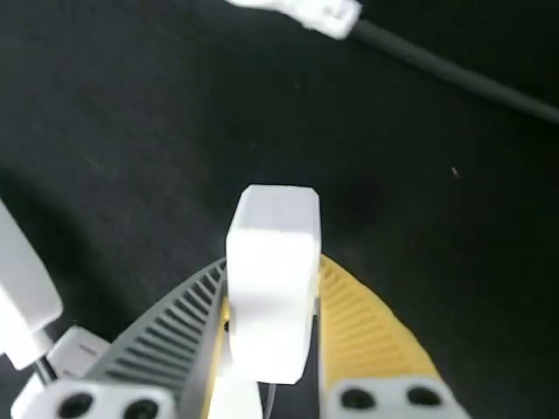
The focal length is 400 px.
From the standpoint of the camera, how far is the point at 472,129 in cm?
10.9

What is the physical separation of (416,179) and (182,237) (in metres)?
0.072

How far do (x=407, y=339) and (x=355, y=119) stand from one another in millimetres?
57

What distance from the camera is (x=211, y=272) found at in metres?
0.113

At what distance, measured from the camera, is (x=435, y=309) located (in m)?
0.137

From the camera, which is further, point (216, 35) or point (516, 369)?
point (516, 369)

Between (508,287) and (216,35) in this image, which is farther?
(508,287)

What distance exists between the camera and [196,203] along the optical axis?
4.68 inches

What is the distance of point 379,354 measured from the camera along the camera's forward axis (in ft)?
0.286

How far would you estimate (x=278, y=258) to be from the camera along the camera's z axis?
0.097m

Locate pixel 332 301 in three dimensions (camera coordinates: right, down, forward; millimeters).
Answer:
(16, 25, 104)

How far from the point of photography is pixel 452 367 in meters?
0.150

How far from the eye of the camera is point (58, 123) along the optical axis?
108 mm

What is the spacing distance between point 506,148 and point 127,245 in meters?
0.115

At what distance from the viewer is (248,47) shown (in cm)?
10.0

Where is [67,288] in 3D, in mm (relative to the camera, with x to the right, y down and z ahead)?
(-67, 28, 132)

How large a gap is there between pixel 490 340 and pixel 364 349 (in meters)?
0.082

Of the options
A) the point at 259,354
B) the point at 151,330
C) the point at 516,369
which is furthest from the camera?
the point at 516,369

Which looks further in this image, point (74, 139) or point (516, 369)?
point (516, 369)

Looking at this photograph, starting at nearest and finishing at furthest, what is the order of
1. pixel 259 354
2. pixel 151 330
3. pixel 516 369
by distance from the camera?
pixel 151 330 < pixel 259 354 < pixel 516 369

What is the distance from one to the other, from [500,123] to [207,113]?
80 millimetres

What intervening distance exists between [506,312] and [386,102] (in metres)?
0.088

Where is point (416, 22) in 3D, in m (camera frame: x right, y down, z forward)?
(0.036, -0.045, 0.098)
